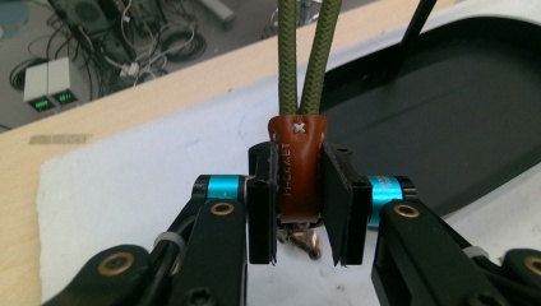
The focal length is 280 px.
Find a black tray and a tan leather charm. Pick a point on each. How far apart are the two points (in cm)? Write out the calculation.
Black tray: pixel (437, 124), depth ≈ 25.6 cm
Tan leather charm: pixel (297, 130), depth ≈ 8.4 cm
Gap across the image ≈ 14.8 cm
Depth gap = 25.6 - 8.4 = 17.2 cm
Distance = √(gap across the image² + depth gap²) = √(14.8² + 17.2²) = 22.7 cm
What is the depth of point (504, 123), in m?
0.253
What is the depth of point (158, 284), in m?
0.055
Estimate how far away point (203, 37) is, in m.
1.442
